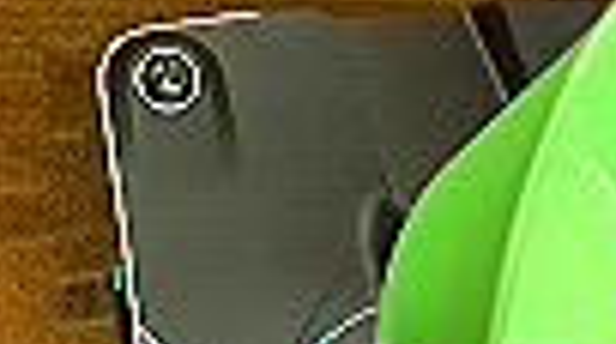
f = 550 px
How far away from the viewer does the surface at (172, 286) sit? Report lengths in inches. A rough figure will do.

That's 17 inches.

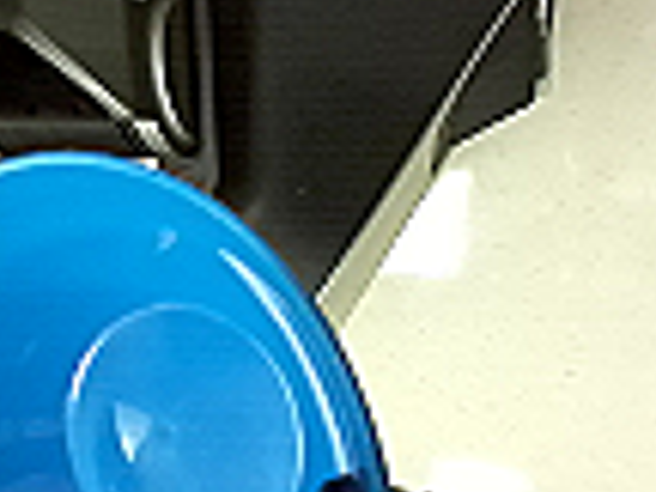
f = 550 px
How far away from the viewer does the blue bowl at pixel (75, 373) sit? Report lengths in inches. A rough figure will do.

That's 8 inches.

